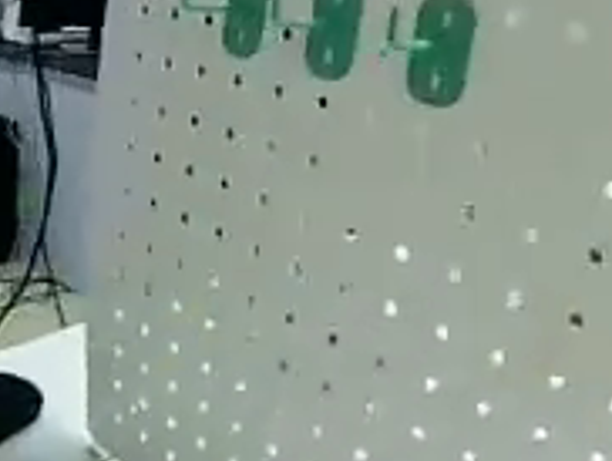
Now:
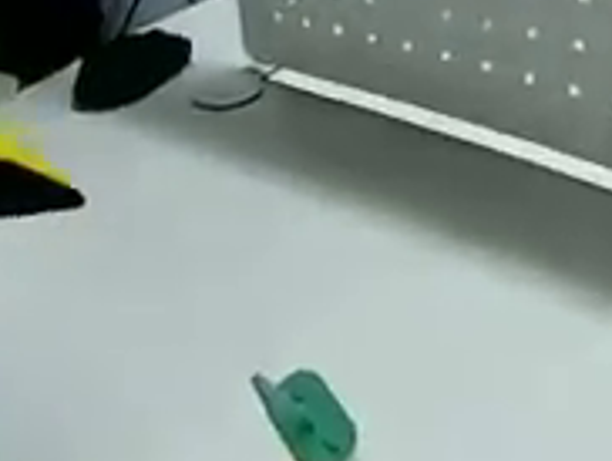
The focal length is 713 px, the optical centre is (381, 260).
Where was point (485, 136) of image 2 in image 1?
out of view
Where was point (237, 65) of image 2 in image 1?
[79, 441]
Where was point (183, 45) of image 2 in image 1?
[34, 399]
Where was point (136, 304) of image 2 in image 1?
out of view
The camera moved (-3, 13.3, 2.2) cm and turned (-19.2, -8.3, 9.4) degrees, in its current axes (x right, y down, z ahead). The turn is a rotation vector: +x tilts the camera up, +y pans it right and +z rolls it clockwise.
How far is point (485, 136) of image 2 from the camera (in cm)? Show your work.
Match in image 1: out of view, so can't triangulate
Estimated depth ≈ 40.8 cm
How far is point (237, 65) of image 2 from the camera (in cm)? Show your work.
Match in image 1: (79, 441)
Lens distortion: too large to triangulate
Estimated depth ≈ 50.2 cm
